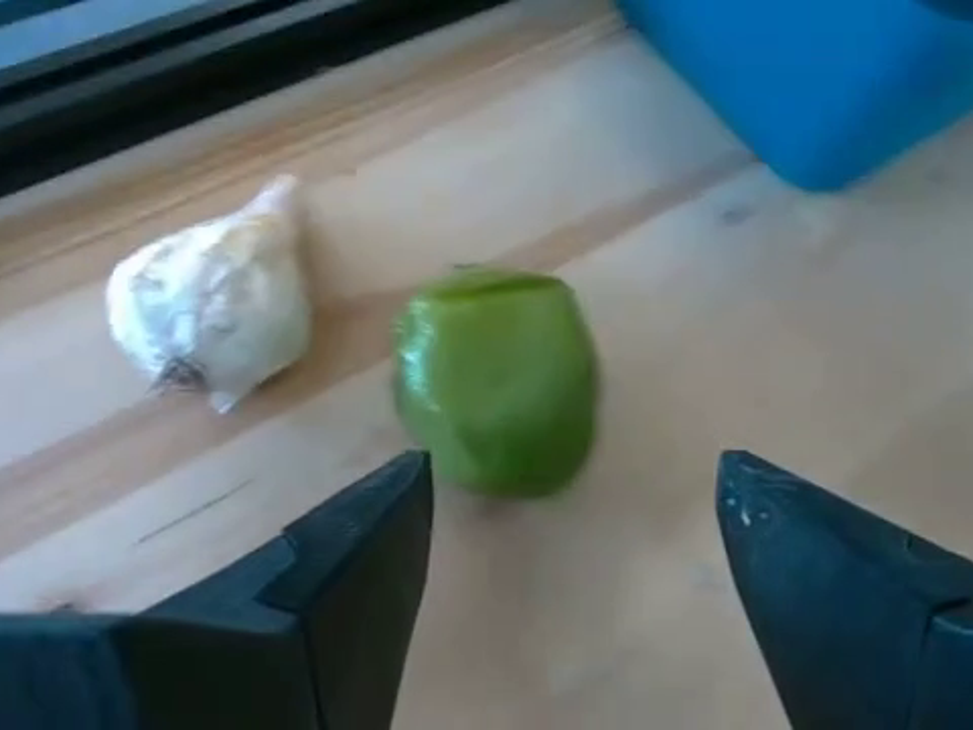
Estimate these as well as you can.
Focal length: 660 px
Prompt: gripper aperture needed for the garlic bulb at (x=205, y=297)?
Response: 0.038 meters

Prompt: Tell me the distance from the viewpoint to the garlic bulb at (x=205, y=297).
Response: 0.131 meters

